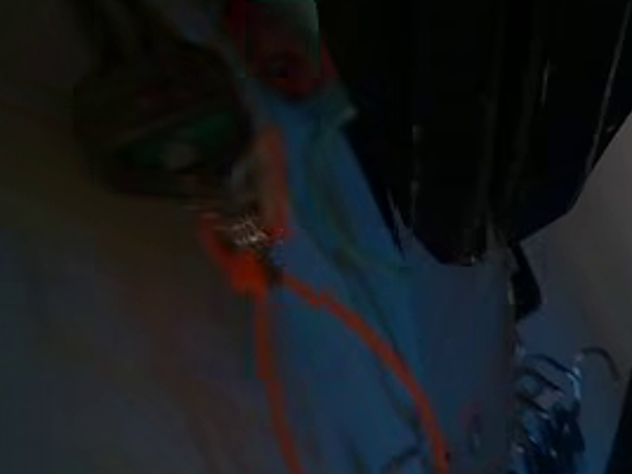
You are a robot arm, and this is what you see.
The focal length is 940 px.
Depth reading at the surface at (501, 15)? Reply in plain English.
Measured from the camera, the surface at (501, 15) is 75 mm away.

Depth reading at the surface at (468, 97)? Reply in plain English.
Measured from the camera, the surface at (468, 97) is 81 mm away.

Depth reading at the surface at (475, 133)? Reply in plain English.
Measured from the camera, the surface at (475, 133) is 84 mm away.

